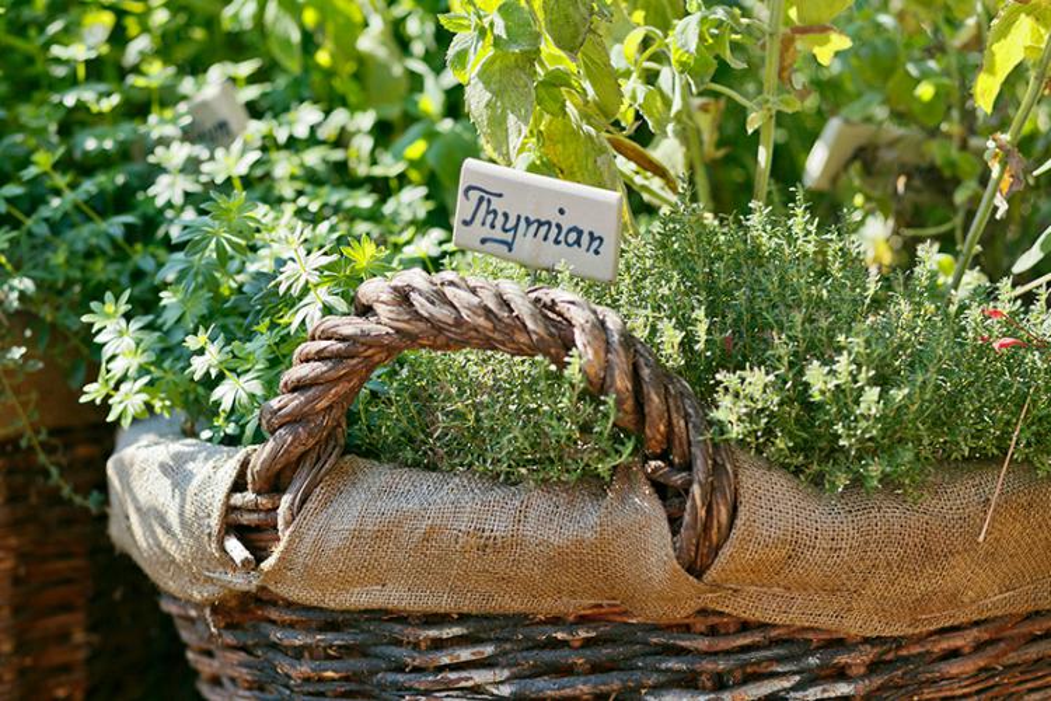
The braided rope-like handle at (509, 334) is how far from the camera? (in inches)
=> About 33.1 inches.
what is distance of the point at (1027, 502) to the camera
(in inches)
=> About 34.7 inches.
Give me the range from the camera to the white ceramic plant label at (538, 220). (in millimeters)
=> About 910 millimeters.
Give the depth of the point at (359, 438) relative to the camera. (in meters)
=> About 0.946 meters.
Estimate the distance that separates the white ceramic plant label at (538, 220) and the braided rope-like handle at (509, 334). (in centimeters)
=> About 8.9 centimeters.
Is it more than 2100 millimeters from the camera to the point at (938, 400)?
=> Nope.
